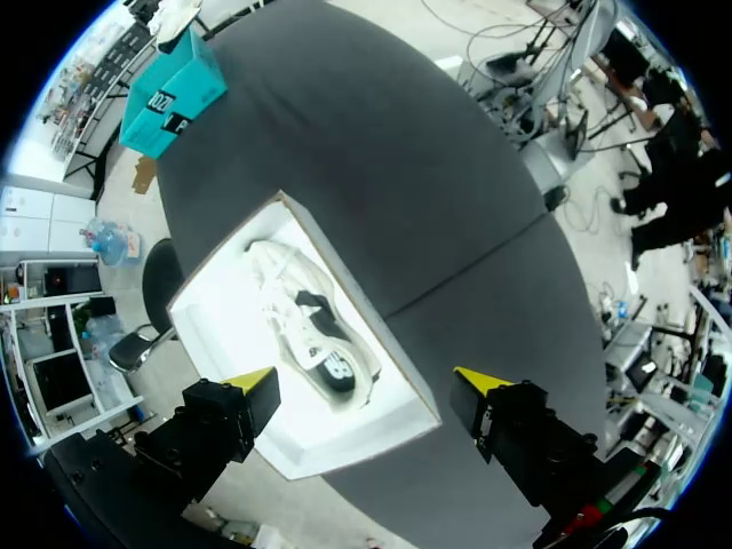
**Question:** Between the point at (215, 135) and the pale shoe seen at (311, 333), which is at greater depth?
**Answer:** The point at (215, 135) is further away.

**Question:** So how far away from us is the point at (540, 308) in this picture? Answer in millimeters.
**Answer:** The point at (540, 308) sits about 353 mm away.

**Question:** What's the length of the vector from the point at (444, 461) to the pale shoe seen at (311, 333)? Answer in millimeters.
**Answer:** About 389 mm apart.

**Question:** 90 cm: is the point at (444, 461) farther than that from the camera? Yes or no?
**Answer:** no

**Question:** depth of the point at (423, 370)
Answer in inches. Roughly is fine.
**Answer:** Depth: 15 in.

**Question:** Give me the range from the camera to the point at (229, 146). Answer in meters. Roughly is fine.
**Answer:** The depth is 0.40 m.

